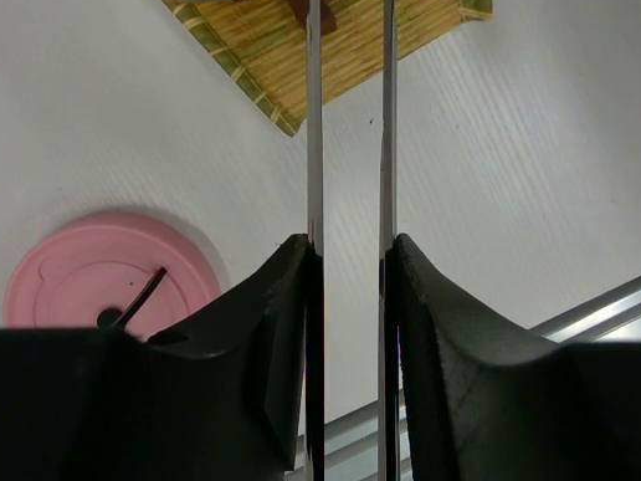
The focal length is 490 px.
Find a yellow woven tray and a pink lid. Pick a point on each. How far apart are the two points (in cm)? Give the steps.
Yellow woven tray: pixel (254, 36), depth ~ 25.0 cm
Pink lid: pixel (87, 270), depth ~ 27.6 cm
Difference in the image plane ~ 16.1 cm
Depth difference = 27.6 - 25.0 = 2.6 cm
Distance = sqrt(difference in the image plane**2 + depth difference**2) = sqrt(16.1**2 + 2.6**2) = 16.3 cm
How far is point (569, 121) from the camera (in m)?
0.30
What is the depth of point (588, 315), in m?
0.32
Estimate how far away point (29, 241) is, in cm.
28.8
